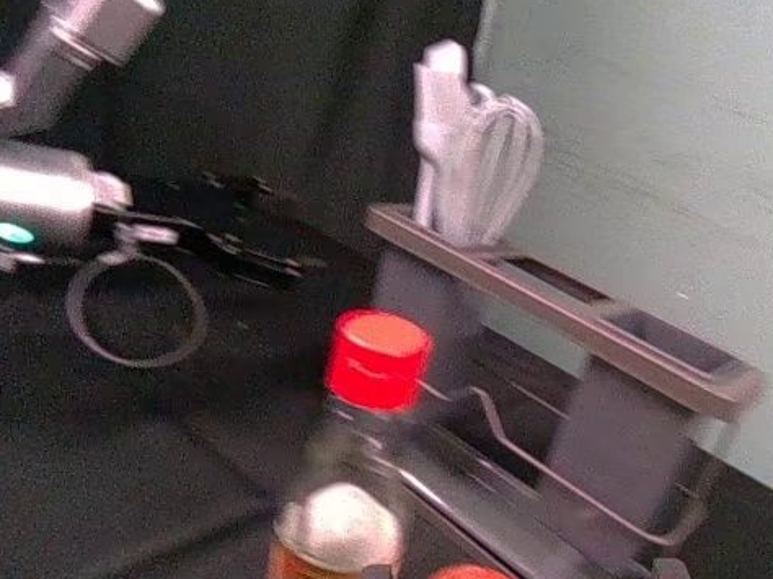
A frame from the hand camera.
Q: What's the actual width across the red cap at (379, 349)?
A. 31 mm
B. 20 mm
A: A. 31 mm
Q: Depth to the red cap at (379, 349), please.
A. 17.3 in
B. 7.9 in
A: B. 7.9 in
